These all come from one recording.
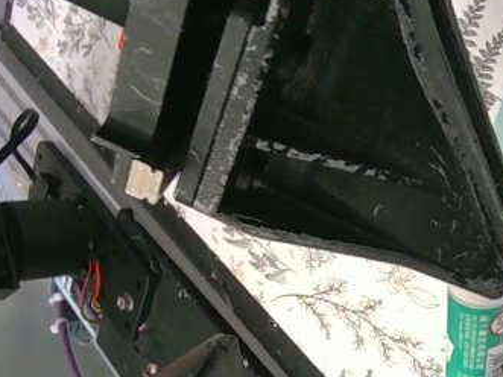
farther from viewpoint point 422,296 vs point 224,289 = point 224,289
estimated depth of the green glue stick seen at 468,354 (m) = 0.179
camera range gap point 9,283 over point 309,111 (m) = 0.353
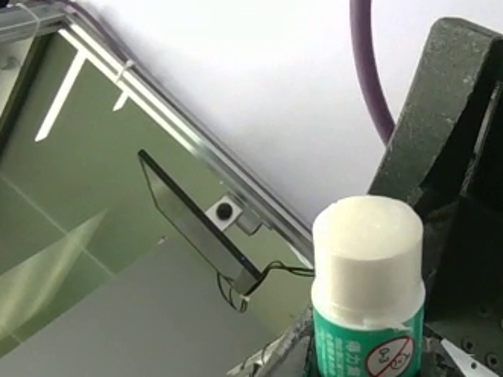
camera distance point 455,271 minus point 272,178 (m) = -0.736
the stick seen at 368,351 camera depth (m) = 0.106
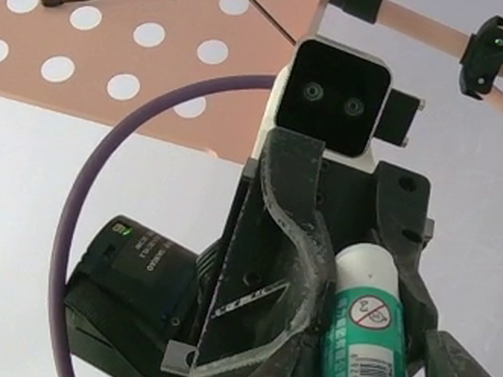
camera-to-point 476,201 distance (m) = 0.736
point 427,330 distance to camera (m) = 0.138
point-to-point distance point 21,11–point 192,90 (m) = 0.152
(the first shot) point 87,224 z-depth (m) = 0.553
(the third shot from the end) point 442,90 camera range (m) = 0.137
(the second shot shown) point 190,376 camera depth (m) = 2.572
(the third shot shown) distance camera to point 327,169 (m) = 0.257
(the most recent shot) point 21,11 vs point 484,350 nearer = point 21,11
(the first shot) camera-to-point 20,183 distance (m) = 0.666
